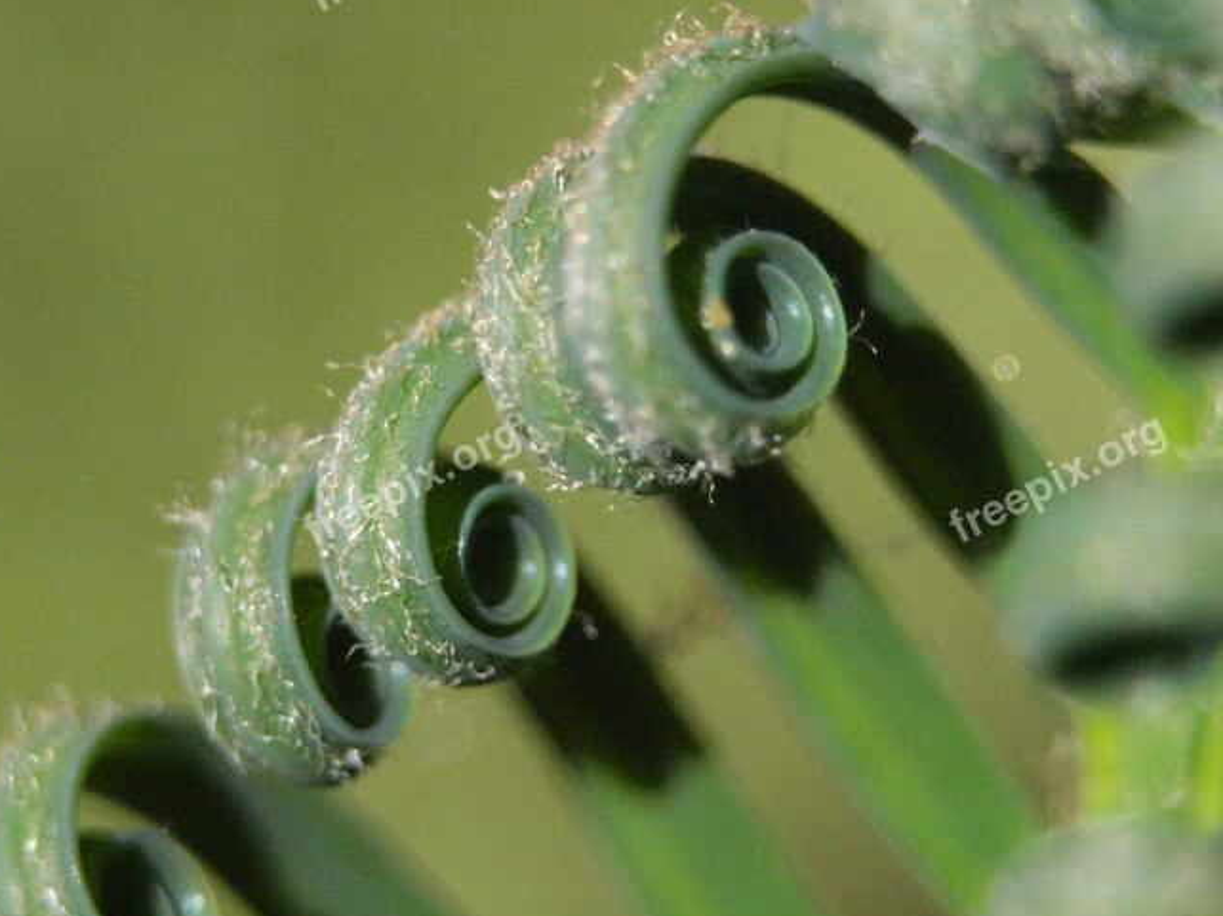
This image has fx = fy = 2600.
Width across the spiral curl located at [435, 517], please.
1 cm
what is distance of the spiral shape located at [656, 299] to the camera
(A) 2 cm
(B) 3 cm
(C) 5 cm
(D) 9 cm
(D) 9 cm
